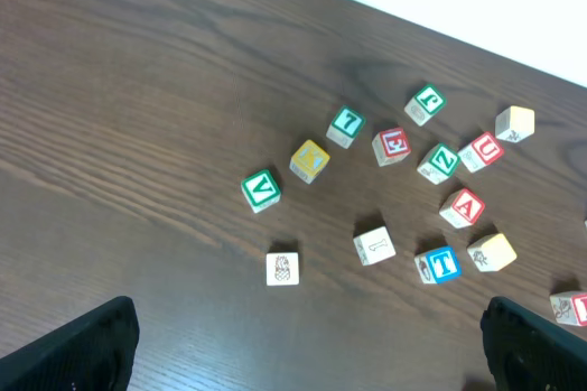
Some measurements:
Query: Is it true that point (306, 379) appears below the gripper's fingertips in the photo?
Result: yes
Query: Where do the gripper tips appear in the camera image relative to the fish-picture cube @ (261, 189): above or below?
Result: below
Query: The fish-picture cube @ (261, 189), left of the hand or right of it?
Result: left
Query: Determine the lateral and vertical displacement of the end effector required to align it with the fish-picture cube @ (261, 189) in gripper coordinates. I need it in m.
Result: left: 0.045; down: 0.088
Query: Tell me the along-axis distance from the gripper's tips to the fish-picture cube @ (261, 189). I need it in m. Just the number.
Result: 0.257
